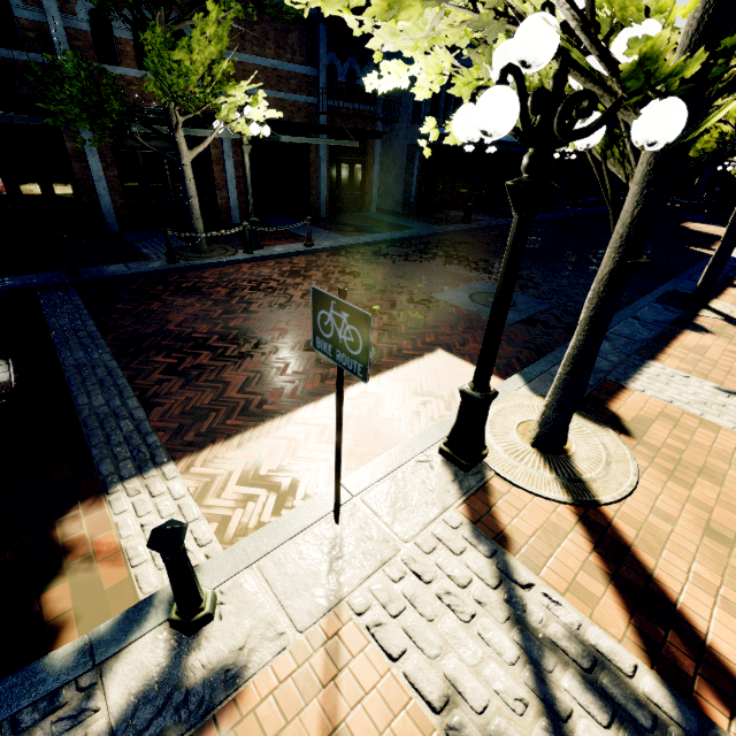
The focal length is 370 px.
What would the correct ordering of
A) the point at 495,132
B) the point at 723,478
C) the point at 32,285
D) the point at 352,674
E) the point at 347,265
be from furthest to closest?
the point at 347,265, the point at 32,285, the point at 723,478, the point at 352,674, the point at 495,132

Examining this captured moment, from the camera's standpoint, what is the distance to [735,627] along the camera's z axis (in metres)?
2.64

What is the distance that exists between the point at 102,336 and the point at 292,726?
610 centimetres

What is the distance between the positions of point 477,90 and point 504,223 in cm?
1671

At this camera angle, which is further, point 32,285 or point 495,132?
point 32,285

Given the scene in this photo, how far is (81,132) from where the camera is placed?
10.2m

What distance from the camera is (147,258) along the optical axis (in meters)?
9.45

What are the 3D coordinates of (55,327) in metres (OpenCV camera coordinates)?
(-5.22, -0.68, 6.16)

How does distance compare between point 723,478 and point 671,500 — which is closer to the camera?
point 671,500

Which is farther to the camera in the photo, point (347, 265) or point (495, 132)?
point (347, 265)

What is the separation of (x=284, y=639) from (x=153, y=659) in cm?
78

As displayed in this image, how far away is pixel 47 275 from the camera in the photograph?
25.8 feet

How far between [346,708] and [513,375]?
14.5ft

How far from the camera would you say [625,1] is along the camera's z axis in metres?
1.83

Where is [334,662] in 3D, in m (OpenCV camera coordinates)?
(-0.21, 1.86, 2.32)

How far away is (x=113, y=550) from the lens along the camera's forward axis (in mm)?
2957

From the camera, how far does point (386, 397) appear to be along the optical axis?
502 centimetres

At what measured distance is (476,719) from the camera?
6.90 feet

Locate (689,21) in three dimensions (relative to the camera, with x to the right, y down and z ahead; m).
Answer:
(1.72, -1.85, 1.97)

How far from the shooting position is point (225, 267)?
957 cm

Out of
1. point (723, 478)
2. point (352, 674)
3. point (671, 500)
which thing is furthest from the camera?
point (723, 478)

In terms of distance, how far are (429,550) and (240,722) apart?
1601mm

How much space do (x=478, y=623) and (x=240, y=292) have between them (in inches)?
292
